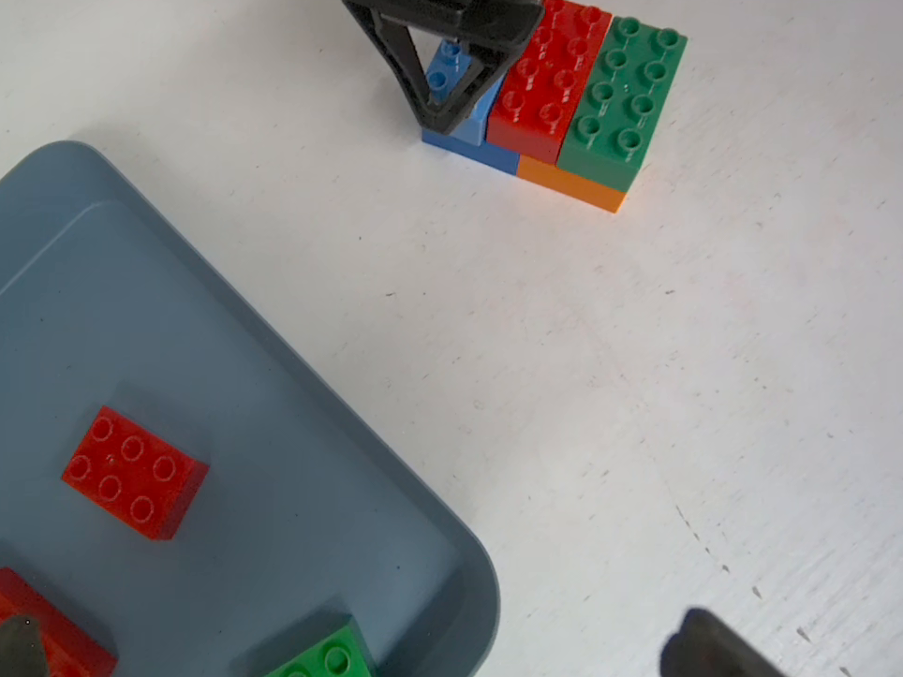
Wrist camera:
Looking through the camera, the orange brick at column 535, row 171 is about 11 in away.
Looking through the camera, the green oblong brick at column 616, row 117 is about 10 in away.
